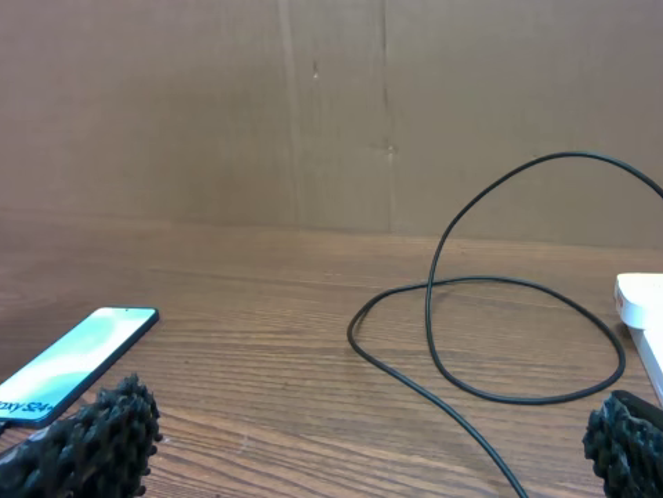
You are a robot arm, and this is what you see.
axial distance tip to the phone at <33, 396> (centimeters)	20.9
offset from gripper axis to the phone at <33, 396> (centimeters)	left by 29.1; down by 19.4
